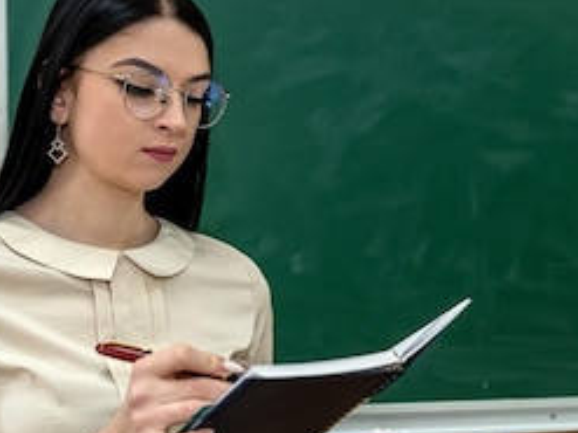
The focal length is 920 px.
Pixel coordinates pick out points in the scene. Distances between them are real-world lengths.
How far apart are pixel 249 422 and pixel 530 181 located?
1.51m

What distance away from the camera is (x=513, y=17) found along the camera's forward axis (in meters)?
2.25

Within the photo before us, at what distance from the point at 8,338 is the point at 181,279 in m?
0.24

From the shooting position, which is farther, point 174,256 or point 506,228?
point 506,228

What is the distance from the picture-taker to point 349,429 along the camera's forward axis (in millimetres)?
2215

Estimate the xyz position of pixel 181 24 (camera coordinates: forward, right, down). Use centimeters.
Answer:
(115, -13, -24)

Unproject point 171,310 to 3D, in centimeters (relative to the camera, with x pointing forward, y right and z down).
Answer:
(119, -15, 12)

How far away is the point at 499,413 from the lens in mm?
2275

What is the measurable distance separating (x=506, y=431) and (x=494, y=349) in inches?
8.0

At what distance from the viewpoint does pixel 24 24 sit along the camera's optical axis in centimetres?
211

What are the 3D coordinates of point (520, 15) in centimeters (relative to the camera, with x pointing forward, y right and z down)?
(225, 57, -49)

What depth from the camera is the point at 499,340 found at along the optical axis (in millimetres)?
2264

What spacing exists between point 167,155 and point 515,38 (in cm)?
136

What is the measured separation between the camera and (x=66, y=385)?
3.47 feet

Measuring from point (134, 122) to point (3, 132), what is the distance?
3.64ft

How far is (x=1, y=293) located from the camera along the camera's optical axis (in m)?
1.09

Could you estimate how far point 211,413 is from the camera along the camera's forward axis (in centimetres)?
87

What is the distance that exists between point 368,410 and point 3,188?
4.22ft

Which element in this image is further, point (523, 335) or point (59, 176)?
point (523, 335)

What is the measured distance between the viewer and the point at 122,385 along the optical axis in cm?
108

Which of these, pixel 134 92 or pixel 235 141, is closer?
pixel 134 92
